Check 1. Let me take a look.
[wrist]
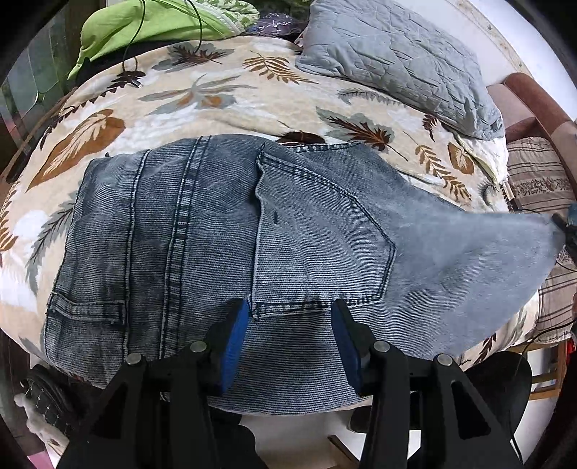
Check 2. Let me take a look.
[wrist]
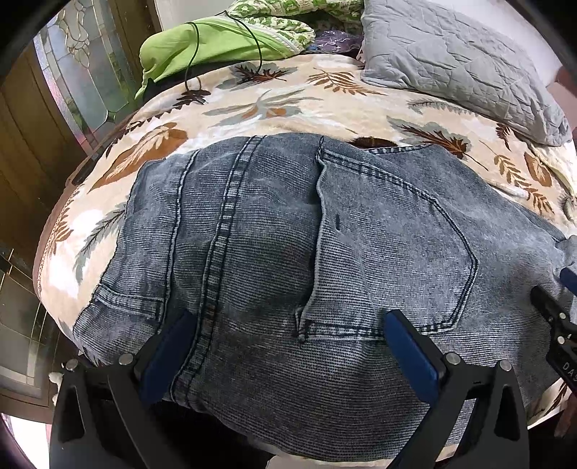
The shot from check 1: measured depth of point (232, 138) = 0.154 m
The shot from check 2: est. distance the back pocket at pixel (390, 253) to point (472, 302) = 0.072 m
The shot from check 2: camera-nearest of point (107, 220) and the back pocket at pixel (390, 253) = The back pocket at pixel (390, 253)
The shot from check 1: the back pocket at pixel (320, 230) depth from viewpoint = 0.162 m
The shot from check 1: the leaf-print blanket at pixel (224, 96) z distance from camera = 0.244 m
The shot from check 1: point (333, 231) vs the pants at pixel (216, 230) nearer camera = The pants at pixel (216, 230)
